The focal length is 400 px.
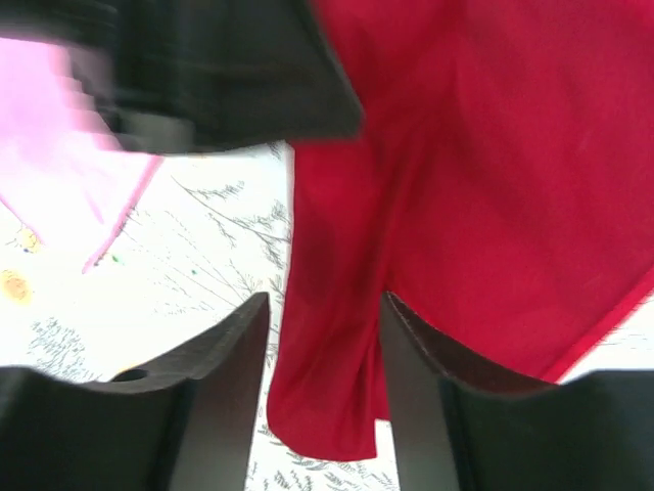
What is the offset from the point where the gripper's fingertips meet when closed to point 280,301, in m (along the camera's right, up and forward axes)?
(-0.024, -0.009, 0.069)

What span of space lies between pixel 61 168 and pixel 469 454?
0.25 m

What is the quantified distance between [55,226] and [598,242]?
0.29 meters

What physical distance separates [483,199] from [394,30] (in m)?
0.09

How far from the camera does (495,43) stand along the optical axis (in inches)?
6.60

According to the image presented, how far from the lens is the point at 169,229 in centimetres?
22.3

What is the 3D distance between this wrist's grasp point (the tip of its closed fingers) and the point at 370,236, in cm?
6.2

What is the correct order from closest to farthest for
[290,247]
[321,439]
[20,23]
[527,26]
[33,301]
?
[20,23], [527,26], [290,247], [321,439], [33,301]

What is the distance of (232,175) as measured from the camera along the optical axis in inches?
8.14

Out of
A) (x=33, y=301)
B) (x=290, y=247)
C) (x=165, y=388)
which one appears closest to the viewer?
(x=165, y=388)

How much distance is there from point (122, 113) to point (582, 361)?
0.22 m

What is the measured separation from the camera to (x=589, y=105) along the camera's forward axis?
167mm

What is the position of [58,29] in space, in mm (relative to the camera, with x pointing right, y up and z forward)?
(-60, 49, 88)

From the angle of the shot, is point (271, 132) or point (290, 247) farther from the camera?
point (290, 247)

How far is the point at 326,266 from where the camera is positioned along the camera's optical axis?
205mm

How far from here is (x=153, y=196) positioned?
0.719 ft

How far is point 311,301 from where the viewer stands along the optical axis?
20.7 centimetres

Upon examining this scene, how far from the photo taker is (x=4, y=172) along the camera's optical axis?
22.9cm

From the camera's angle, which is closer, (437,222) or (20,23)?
(20,23)

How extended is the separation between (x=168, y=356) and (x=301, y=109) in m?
0.09

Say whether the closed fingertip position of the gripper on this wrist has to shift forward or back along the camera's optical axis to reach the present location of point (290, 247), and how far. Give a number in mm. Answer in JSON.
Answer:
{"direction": "forward", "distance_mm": 57}

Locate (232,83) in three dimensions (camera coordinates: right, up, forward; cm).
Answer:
(-2.8, 4.8, 11.6)

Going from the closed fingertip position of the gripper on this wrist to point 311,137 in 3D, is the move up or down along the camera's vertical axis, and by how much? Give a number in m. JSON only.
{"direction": "up", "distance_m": 0.061}

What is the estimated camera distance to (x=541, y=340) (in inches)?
7.82

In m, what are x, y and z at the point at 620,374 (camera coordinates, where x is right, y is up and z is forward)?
(0.025, -0.011, 0.034)

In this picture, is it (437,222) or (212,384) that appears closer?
(212,384)

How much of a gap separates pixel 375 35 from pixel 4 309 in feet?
0.94
